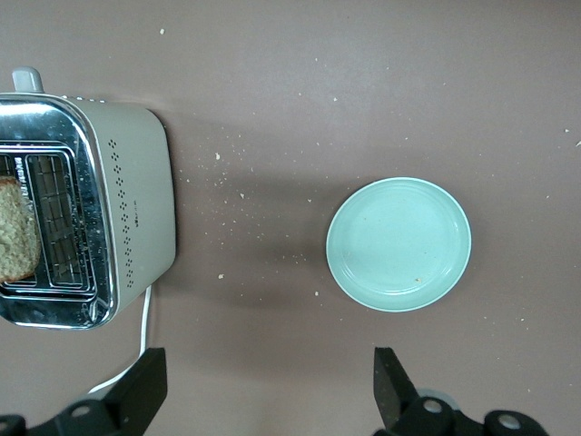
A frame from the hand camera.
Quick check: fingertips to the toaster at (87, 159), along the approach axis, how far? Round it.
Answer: 7 inches or so.
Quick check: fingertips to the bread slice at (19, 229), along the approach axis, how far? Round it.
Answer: 8 inches or so.
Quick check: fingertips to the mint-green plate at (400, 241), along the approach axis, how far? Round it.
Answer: 14 inches or so.
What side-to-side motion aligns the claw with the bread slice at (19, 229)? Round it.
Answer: 11 inches left, approximately.
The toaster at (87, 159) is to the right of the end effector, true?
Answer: No.
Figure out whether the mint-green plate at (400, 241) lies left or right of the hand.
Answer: Easy: right.
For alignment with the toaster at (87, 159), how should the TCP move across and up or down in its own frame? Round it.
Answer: It's 7 inches left and 4 inches up.
